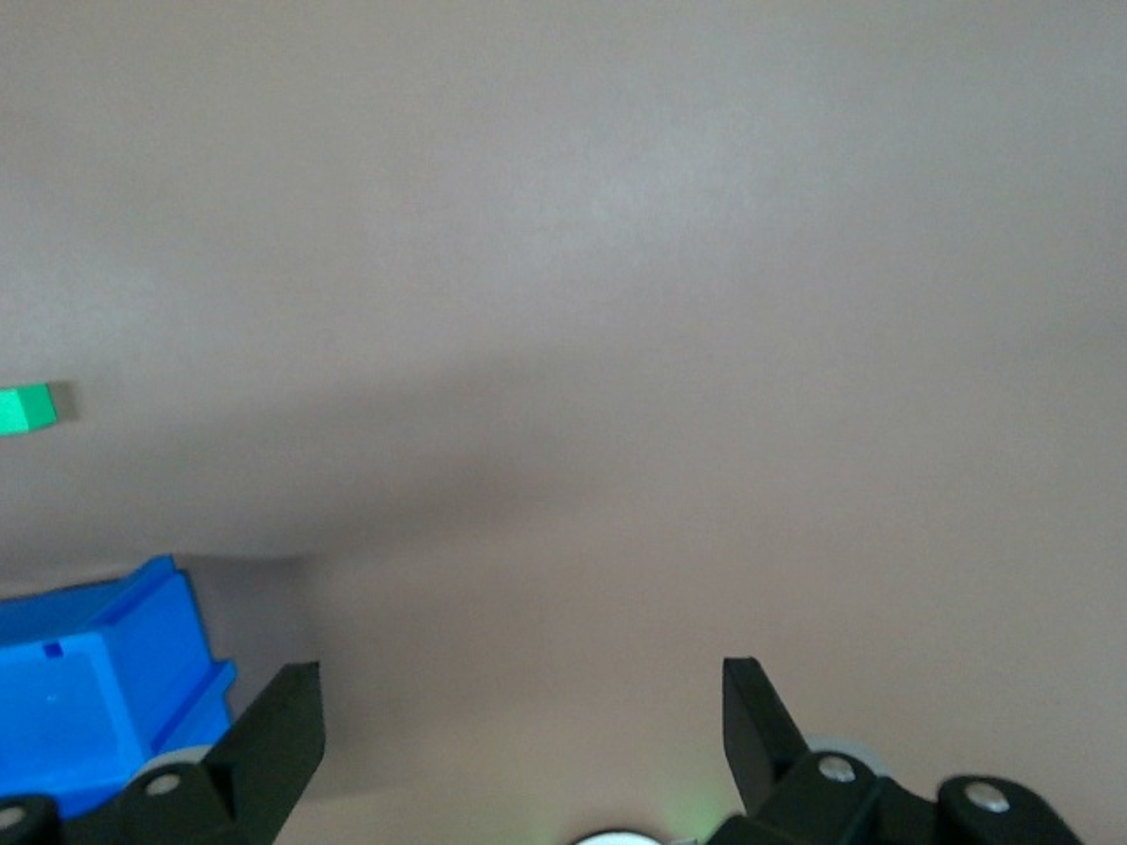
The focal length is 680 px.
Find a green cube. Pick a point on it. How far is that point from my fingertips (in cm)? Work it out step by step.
Where the fingertips would meet: pixel (523, 673), depth ≈ 16.4 cm
Green cube: pixel (25, 405), depth ≈ 56.0 cm
Ahead = object depth − fingertip depth = 56.0 − 16.4 = 39.6 cm
Right of the fingertips ≈ -43.9 cm
Down from the fingertips ≈ -7.6 cm
Distance = √(ahead² + right² + down²) = √(39.6² + (-43.9)² + (-7.6)²) = 59.6 cm
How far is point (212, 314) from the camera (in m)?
0.580
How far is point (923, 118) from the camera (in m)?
0.560
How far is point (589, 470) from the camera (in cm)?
62.0
